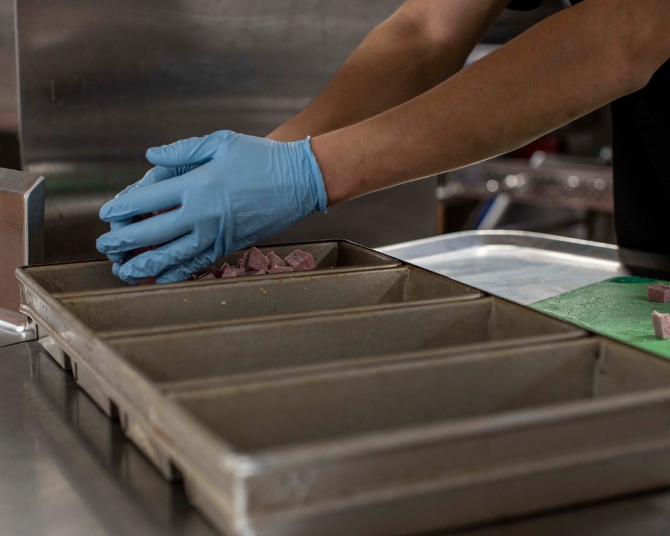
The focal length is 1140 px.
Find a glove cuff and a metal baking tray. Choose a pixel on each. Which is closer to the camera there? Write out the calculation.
Glove cuff: pixel (315, 176), depth ≈ 100.3 cm
Metal baking tray: pixel (336, 338), depth ≈ 84.8 cm
Depths: 84.8 < 100.3
Closer to the camera: metal baking tray
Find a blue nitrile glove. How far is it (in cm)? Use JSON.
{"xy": [211, 203], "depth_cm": 97.4}
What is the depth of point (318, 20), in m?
1.358
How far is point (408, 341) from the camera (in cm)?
87.0
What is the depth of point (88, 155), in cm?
118.2
